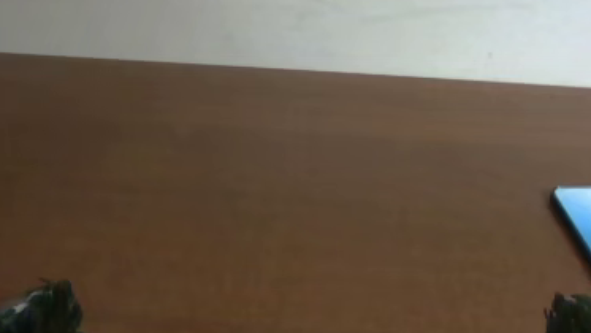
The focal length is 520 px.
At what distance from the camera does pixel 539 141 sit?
484 mm

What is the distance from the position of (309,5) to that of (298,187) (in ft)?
0.844

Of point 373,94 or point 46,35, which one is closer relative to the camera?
point 373,94

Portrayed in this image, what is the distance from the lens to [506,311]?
0.315 meters

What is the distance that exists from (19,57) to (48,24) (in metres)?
0.060

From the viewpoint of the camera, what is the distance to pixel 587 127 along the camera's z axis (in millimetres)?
507

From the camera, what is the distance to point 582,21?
545 mm

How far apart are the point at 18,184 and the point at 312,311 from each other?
0.273 metres

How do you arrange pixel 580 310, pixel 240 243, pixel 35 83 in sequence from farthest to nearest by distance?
pixel 35 83 → pixel 240 243 → pixel 580 310

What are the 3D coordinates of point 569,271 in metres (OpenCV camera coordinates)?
(0.186, 0.071, 0.342)

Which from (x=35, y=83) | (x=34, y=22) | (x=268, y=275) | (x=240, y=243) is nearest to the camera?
(x=268, y=275)

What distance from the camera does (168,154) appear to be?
46.9cm

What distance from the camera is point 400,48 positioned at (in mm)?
595

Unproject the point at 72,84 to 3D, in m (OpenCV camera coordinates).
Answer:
(-0.254, -0.094, 0.595)

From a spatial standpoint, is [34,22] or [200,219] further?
[34,22]

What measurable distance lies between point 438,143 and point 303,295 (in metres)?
0.226

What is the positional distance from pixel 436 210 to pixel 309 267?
11.7 cm

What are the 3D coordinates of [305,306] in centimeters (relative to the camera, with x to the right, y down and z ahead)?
(0.6, 8.5, 32.1)

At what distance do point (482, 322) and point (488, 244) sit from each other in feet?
0.240

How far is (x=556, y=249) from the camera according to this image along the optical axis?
0.359 metres

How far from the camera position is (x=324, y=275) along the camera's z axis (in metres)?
0.344

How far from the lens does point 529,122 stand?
51.4 cm

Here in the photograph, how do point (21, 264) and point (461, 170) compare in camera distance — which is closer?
point (21, 264)
